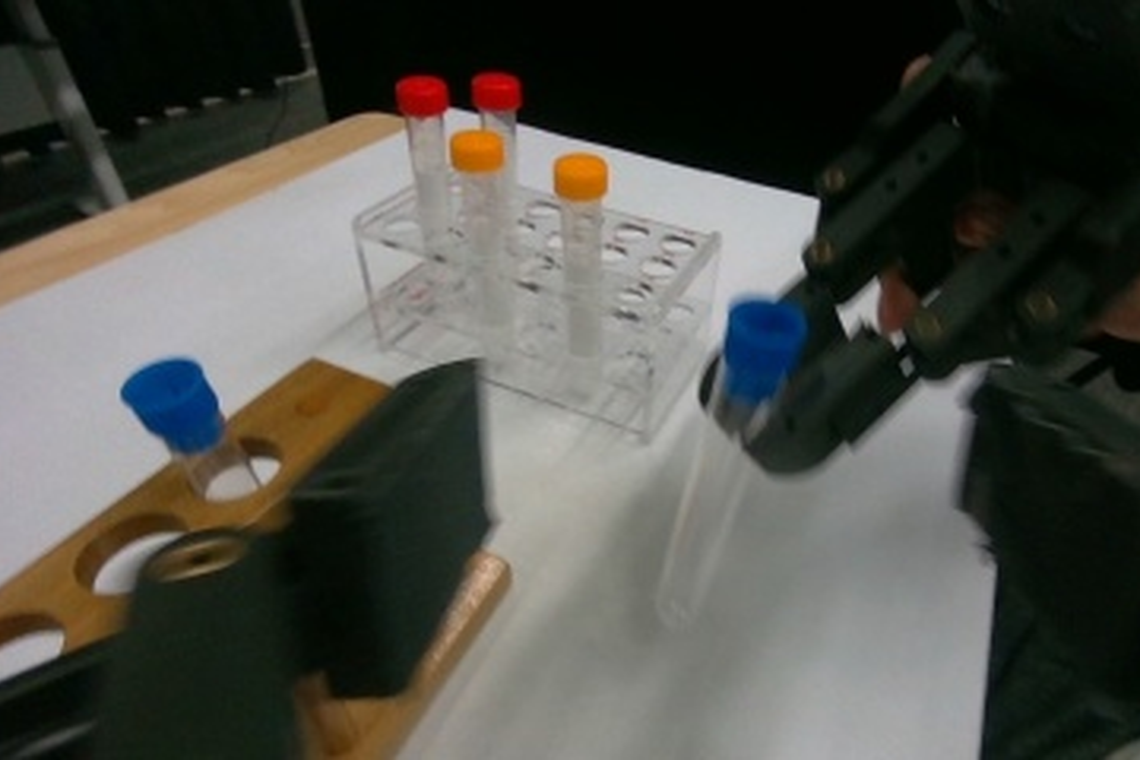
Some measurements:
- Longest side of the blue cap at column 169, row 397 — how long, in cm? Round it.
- I make the blue cap at column 169, row 397 about 2 centimetres.
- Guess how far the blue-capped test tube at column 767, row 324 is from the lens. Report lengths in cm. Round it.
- Around 14 centimetres.
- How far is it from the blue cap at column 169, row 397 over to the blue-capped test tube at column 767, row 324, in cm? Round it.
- Estimated: 13 centimetres.
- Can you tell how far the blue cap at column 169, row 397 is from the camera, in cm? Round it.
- It's roughly 15 centimetres from the lens.
